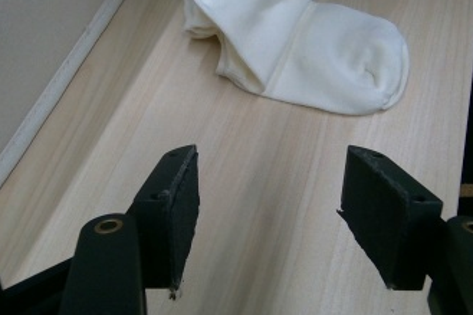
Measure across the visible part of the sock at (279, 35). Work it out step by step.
Actual span: about 15.2 cm
Edges: (184, 14), (408, 64)
Apparent span = sqrt((408 - 184)^2 + (64 - 14)^2) = 230 px
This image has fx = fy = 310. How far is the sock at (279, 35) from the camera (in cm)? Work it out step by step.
Depth = focal length * actual span / apparent span = 310 * 15.2 / 230 = 20.5 cm
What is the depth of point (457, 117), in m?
0.193
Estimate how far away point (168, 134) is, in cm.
18.5
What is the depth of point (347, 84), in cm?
19.8
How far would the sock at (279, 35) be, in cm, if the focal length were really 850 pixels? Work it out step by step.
Depth = focal length * actual span / apparent span = 850 * 15.2 / 230 = 56.2 cm
